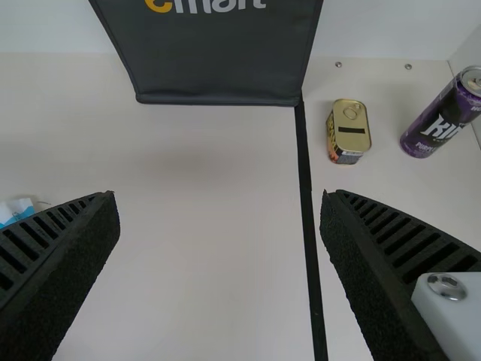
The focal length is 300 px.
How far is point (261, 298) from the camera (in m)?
0.405
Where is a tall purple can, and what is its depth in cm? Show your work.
Position in the image: (456, 107)
Edge pixels: (434, 100), (462, 127)
Apparent size = sqrt((462 - 434)^2 + (127 - 100)^2) = 39 px
True size ≈ 5.3 cm
Distance = focal length * true size / apparent size = 300 * 5.3 / 39 = 40.8 cm
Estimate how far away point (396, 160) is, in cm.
50.2
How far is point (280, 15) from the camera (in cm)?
38.8
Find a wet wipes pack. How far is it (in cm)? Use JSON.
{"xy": [16, 210], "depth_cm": 45.4}
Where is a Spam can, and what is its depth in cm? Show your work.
Position in the image: (348, 125)
Edge pixels: (346, 99), (350, 164)
Apparent size = sqrt((350 - 346)^2 + (164 - 99)^2) = 65 px
True size ≈ 11.0 cm
Distance = focal length * true size / apparent size = 300 * 11.0 / 65 = 50.8 cm
